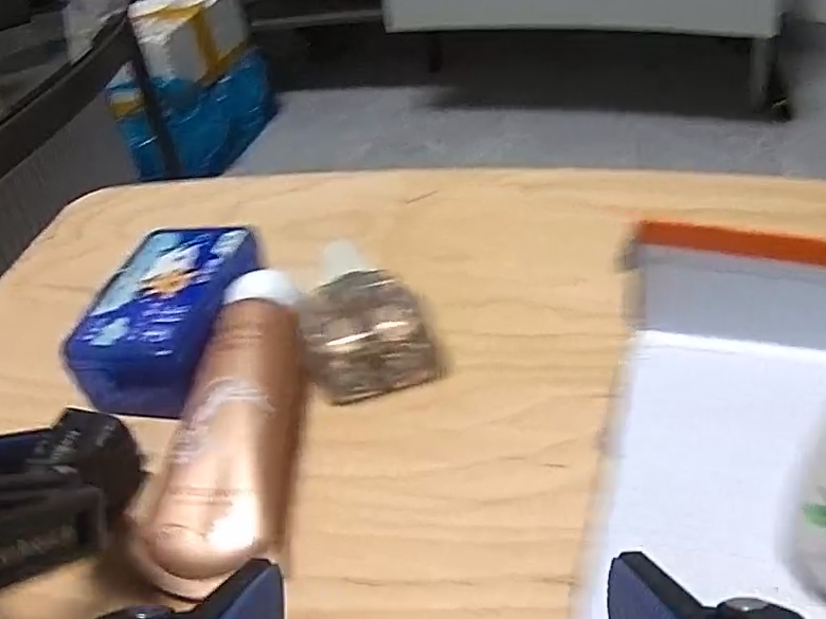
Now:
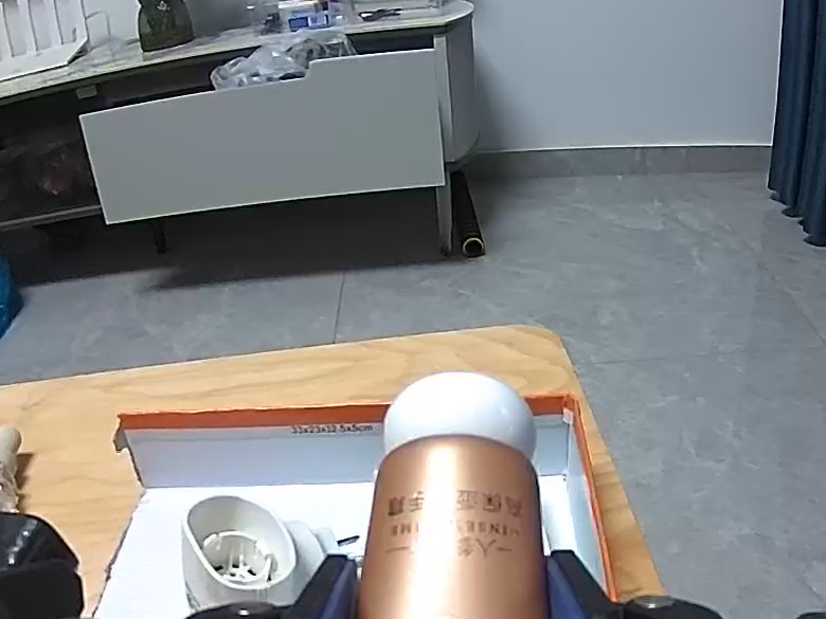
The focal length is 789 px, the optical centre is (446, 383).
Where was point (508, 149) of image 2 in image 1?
[814, 18]
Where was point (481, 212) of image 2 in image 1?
[788, 76]
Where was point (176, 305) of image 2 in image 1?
[455, 125]
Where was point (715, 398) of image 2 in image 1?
out of view
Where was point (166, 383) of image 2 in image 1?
[611, 193]
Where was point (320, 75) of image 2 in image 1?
out of view
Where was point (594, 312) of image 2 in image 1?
out of view
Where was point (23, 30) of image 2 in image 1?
out of view
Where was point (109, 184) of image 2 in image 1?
out of view
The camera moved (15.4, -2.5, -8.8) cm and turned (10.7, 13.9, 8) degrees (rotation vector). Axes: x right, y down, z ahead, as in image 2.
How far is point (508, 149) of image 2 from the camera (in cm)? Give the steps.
Same point in image 1: (814, 18)
Lens distortion: too large to triangulate
Depth ≈ 167.6 cm
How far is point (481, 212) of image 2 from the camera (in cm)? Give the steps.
Same point in image 1: (788, 76)
Lens distortion: too large to triangulate
Depth ≈ 157.0 cm
